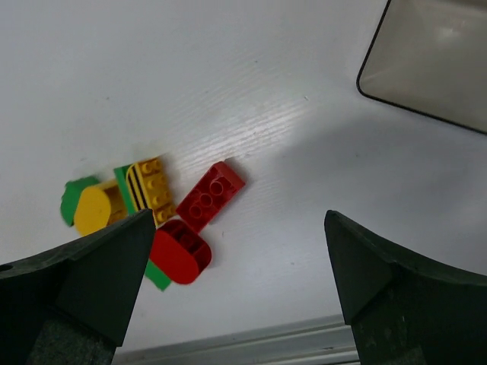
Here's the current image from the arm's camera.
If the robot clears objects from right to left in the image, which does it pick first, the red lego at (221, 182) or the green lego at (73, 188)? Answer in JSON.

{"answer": "the red lego"}

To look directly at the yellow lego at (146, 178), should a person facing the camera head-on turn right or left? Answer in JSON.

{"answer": "right"}

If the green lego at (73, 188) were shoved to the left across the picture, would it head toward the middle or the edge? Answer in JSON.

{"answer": "the edge"}

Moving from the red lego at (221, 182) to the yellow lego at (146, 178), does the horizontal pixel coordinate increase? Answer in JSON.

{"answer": "no"}

